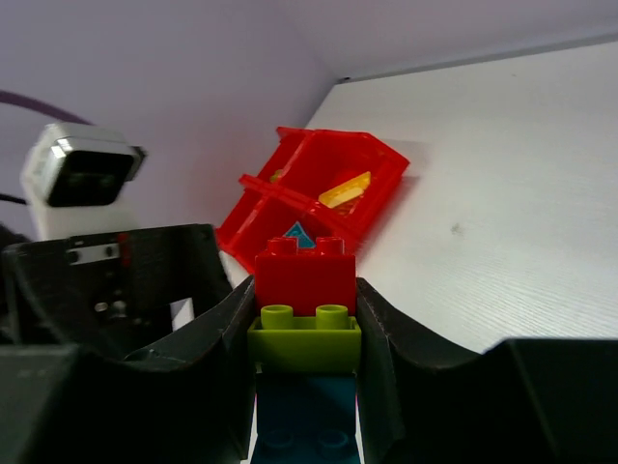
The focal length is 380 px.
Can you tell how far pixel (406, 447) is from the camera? 2.6 inches.
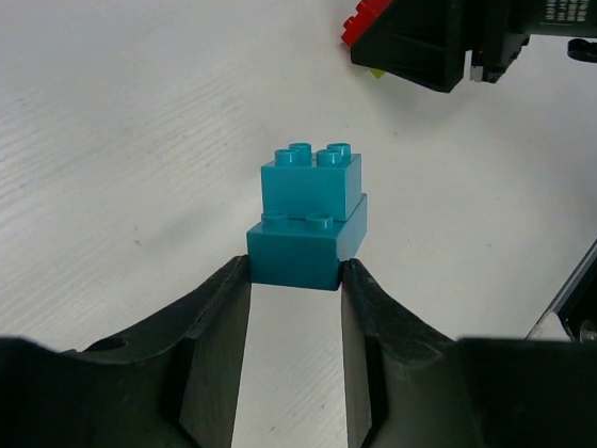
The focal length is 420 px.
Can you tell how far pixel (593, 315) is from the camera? 15.6 inches.
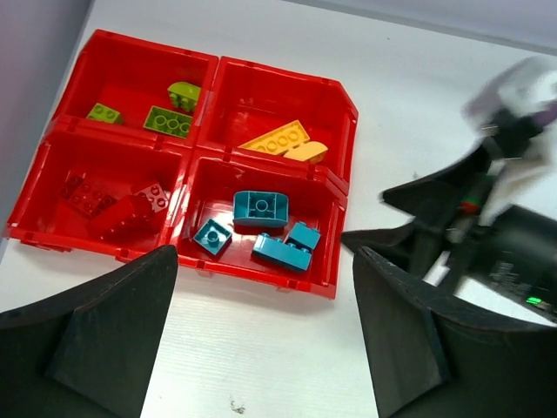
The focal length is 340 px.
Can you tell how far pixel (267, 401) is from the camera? 14.2 inches.
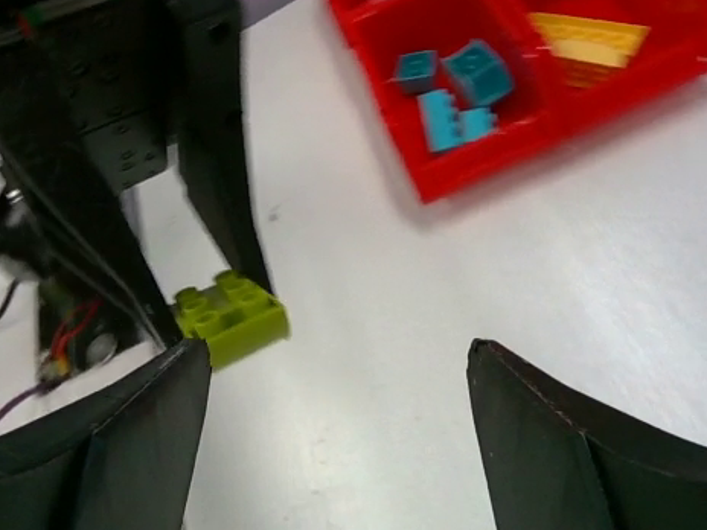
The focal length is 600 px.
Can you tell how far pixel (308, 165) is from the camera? 22.3 inches.
